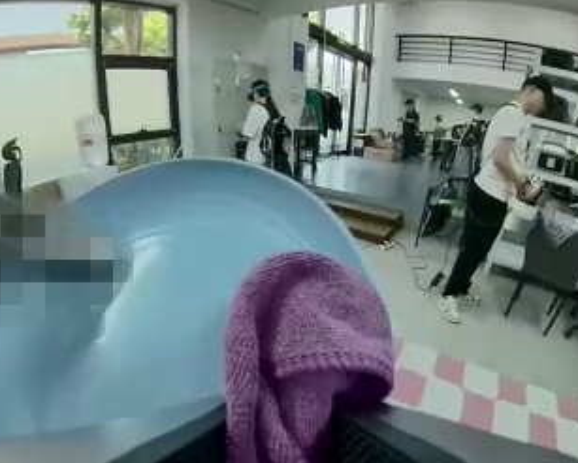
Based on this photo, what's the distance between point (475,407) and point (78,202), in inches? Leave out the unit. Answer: 25.1
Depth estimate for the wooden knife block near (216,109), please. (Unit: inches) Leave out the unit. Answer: Not in this picture.
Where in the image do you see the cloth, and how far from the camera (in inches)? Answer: (283,428), 3.2 in
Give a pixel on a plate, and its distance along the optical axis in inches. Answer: (123,305), 6.6 in
